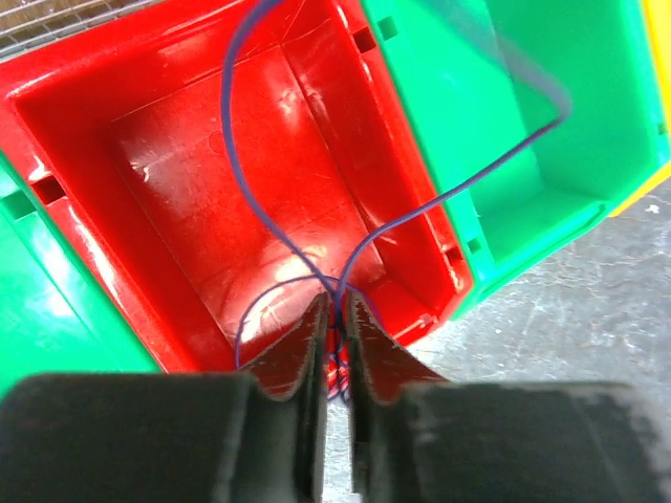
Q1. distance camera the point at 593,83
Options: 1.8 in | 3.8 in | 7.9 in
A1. 7.9 in

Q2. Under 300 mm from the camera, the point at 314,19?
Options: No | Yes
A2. Yes

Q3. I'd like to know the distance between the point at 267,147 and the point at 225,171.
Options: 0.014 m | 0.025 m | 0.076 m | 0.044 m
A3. 0.025 m

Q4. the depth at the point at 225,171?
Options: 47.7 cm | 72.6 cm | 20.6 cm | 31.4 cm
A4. 20.6 cm

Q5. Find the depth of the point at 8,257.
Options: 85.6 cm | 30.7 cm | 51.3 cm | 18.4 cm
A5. 18.4 cm

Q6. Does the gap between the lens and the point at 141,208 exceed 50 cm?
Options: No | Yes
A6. No

